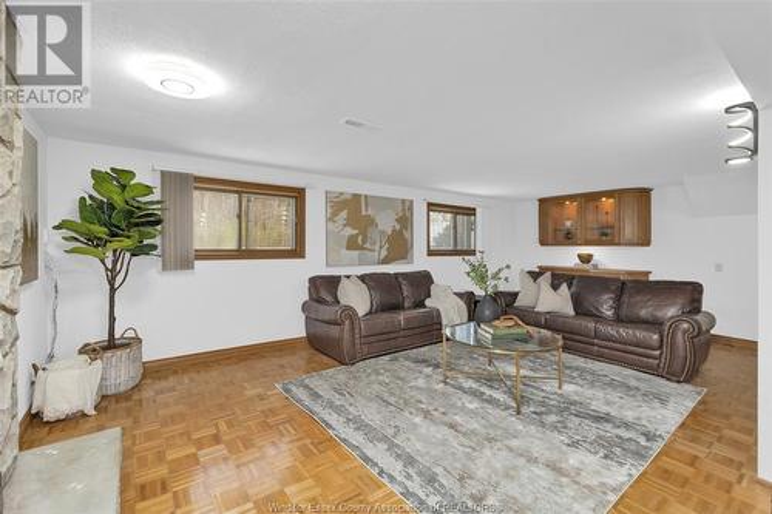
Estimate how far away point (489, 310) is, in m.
3.709
